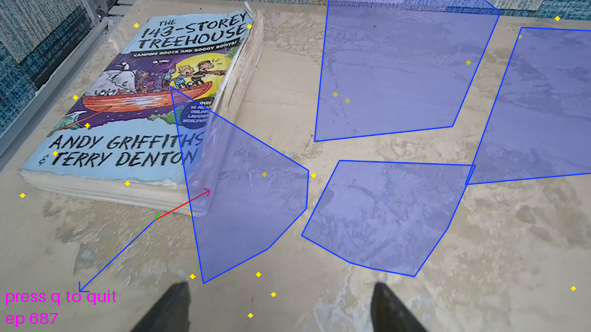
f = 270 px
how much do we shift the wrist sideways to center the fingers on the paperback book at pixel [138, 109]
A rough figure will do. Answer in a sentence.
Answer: It's 11 cm to the left.
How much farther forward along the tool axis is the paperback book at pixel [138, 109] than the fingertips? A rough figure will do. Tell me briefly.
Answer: Approx. 13 cm.
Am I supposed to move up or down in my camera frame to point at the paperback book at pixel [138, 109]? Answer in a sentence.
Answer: The answer is up.
